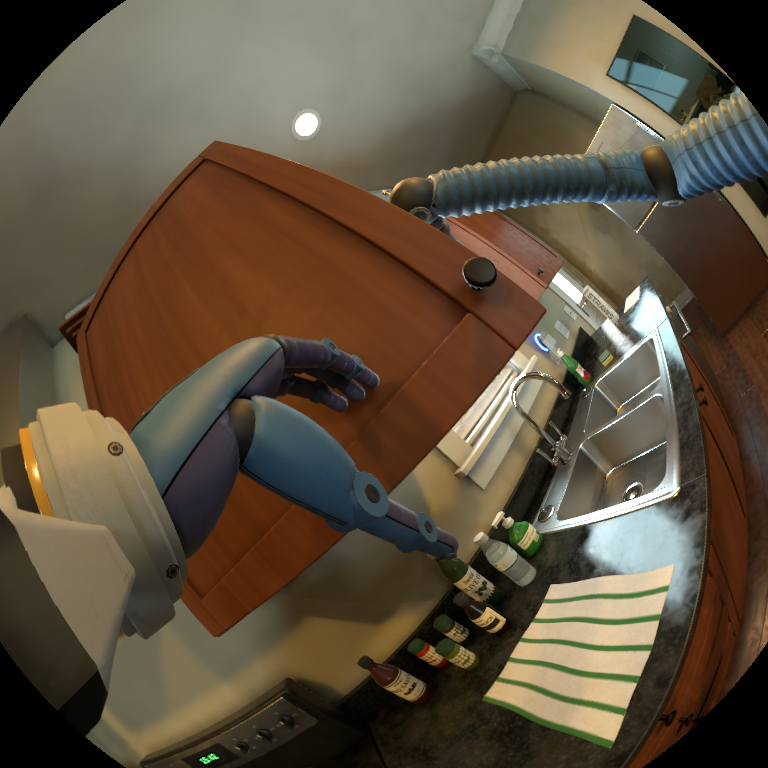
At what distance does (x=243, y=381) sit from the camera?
0.088m

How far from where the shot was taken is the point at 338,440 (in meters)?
0.247

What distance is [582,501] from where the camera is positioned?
2.251 feet

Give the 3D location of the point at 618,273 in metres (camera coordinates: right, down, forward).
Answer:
(2.485, -1.171, 2.050)

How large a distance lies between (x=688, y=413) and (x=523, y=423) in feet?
2.177

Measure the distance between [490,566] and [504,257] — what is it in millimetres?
1213

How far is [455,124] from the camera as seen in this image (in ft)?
5.188

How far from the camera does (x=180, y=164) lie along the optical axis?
26.47 inches

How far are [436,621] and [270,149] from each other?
6.269ft

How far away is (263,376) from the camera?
0.326 feet

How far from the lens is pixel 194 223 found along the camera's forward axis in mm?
337

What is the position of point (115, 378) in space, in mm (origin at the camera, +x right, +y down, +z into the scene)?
(-475, -10, 331)

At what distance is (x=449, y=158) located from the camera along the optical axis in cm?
193.9

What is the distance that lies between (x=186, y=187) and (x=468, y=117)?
2569 millimetres

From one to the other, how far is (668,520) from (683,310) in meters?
3.062

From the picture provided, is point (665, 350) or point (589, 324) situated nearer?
point (665, 350)

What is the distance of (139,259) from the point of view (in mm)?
364

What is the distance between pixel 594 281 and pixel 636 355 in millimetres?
2204

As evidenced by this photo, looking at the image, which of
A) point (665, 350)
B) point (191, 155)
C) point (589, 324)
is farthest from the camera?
point (589, 324)

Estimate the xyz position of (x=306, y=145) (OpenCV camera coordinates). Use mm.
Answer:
(-409, -1259, 1052)

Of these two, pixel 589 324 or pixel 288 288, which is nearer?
pixel 288 288

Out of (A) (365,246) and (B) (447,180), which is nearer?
(A) (365,246)

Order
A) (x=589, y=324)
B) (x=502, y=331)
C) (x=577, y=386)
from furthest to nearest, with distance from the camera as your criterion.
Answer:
(x=589, y=324), (x=577, y=386), (x=502, y=331)
